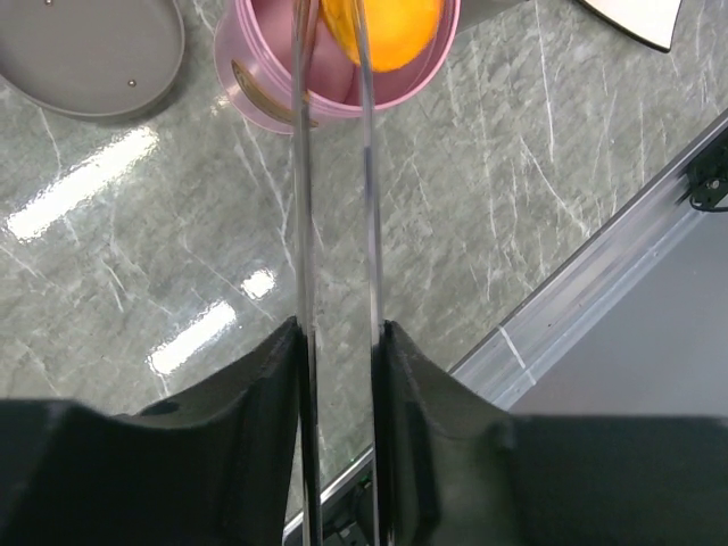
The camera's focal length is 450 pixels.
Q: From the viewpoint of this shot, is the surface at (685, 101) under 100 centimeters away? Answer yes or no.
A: Yes.
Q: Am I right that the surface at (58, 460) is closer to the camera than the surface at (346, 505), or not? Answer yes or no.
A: Yes.
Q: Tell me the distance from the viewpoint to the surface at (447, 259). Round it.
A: The depth is 43 centimeters.
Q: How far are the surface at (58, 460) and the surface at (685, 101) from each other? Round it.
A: Around 64 centimeters.
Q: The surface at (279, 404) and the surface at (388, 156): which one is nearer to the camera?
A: Should be the surface at (279, 404).
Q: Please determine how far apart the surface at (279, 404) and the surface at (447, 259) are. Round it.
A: About 34 centimeters.
